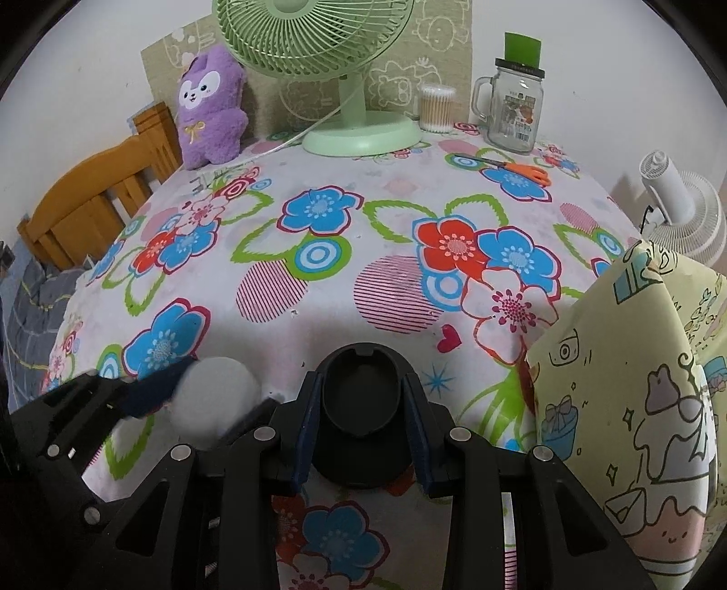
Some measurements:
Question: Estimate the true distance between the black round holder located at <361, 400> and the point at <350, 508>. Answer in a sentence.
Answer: The 3D distance between the black round holder located at <361, 400> and the point at <350, 508> comes to 53 millimeters.

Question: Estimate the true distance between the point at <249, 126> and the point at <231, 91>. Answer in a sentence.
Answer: The 3D distance between the point at <249, 126> and the point at <231, 91> comes to 115 millimeters.

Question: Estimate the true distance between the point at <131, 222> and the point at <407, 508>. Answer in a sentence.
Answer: The 3D distance between the point at <131, 222> and the point at <407, 508> comes to 467 millimeters.

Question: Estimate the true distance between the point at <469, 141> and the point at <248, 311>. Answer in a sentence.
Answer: The 3D distance between the point at <469, 141> and the point at <248, 311> comes to 369 millimeters.

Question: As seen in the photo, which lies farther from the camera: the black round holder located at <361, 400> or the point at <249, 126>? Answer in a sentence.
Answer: Between the point at <249, 126> and the black round holder located at <361, 400>, the one that lies farther from the camera is the point at <249, 126>.

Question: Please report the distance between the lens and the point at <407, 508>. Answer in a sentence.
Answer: From the look of it, the point at <407, 508> is 103 millimeters from the camera.

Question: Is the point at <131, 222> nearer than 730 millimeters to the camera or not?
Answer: yes

